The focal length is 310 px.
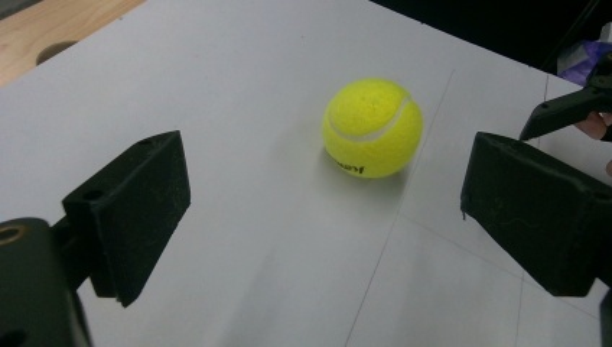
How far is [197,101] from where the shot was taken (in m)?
0.249

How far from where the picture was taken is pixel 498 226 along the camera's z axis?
0.081 metres

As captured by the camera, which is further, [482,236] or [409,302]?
[482,236]

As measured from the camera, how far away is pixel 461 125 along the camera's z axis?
27.9 cm

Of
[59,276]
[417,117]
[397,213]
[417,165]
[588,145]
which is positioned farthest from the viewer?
[588,145]

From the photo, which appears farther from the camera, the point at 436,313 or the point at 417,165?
the point at 417,165

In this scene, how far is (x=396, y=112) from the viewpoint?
18.5 cm

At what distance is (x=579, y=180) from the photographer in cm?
6.2

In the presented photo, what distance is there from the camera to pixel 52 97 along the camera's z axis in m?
0.230

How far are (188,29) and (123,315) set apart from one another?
25.1 centimetres

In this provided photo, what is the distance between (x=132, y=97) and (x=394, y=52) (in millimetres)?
251

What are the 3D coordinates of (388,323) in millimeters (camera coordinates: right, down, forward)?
(49, 87, 180)

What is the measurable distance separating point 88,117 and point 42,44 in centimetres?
13.1

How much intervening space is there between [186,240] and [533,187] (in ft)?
0.571

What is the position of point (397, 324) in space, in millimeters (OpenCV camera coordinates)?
(54, 88, 180)

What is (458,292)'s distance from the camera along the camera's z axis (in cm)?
19.6

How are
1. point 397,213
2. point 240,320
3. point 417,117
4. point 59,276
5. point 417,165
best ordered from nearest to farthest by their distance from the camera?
point 59,276
point 240,320
point 417,117
point 397,213
point 417,165

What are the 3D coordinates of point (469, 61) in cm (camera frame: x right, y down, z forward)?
(17.6, -11.9, 33.0)

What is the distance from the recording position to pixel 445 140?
0.267 metres

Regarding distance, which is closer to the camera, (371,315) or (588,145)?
(371,315)

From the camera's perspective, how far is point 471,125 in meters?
0.281

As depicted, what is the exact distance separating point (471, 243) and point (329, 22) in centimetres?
25.9

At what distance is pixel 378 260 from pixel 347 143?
3.05 inches
